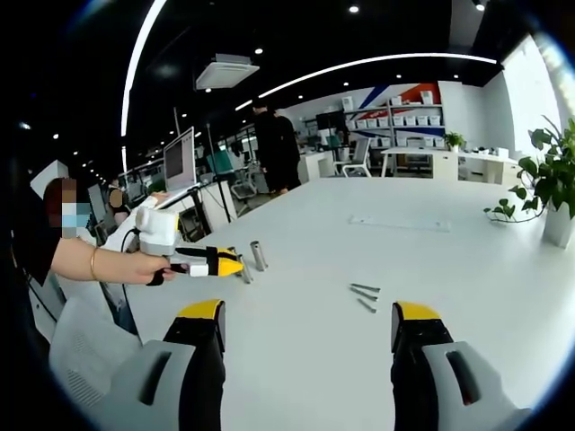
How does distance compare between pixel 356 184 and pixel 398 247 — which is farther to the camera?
pixel 356 184

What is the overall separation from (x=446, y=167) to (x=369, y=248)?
106.52 inches

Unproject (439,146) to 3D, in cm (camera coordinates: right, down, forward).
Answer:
(368.0, -192.6, 370.8)

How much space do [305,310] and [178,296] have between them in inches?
11.16

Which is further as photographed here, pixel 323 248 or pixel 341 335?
pixel 323 248

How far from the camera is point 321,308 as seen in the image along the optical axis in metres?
0.270

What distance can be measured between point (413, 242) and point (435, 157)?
2638mm

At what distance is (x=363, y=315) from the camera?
9.42 inches

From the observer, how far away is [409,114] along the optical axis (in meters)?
3.952

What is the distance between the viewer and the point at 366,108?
4.693 m

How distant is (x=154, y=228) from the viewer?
219 millimetres

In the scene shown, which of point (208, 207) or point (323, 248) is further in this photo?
point (208, 207)

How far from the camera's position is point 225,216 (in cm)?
218.4

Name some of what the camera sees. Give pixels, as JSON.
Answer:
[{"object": "thin bracelet", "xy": [92, 262]}]

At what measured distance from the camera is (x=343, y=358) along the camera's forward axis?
0.597ft

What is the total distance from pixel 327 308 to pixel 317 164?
385.3cm

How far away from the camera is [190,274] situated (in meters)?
0.255

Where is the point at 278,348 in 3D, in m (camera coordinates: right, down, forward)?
(-0.028, 0.172, 0.212)
